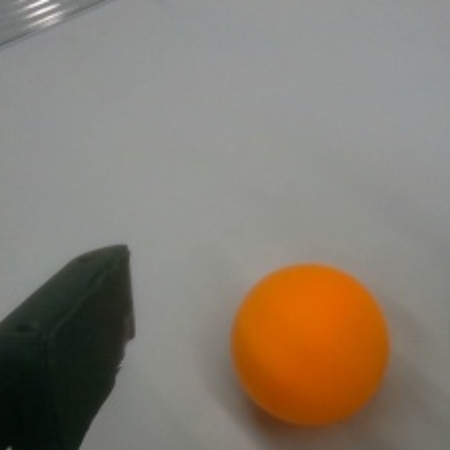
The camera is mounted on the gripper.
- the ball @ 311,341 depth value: 10.0 cm
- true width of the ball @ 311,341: 3.8 cm
